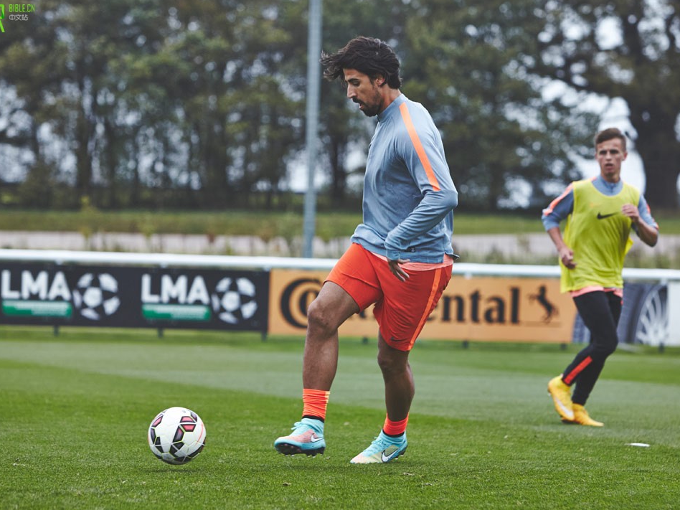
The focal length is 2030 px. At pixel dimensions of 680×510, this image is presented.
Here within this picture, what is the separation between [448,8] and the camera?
7388 cm

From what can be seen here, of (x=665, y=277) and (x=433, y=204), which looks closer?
(x=433, y=204)

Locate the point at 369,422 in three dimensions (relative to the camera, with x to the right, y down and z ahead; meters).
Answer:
(0.20, 1.13, 13.76)

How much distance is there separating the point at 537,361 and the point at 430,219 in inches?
701

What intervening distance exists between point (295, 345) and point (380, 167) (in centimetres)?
1997

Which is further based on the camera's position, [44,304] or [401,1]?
[401,1]

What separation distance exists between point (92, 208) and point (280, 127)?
9708mm

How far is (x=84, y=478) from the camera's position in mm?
8906

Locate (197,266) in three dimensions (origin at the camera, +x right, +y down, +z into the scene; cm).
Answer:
(-223, 18, 3185)

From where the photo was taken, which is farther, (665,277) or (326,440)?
(665,277)

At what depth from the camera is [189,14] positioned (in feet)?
260

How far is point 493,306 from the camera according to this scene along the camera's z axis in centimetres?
2926

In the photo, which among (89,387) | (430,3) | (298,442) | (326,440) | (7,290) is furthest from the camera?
(430,3)

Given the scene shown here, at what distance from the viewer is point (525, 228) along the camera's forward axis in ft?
180

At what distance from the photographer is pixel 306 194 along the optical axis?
3374cm

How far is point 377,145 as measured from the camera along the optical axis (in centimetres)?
953

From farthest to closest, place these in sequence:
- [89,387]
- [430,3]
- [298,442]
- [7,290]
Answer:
[430,3]
[7,290]
[89,387]
[298,442]

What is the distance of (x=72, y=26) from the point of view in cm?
7597

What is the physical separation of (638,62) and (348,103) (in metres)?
11.8

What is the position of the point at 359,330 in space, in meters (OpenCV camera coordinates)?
(0.29, 1.10, 29.58)

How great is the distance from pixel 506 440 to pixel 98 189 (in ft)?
208

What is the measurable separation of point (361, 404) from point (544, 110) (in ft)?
181

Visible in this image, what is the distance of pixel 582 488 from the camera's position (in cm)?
889
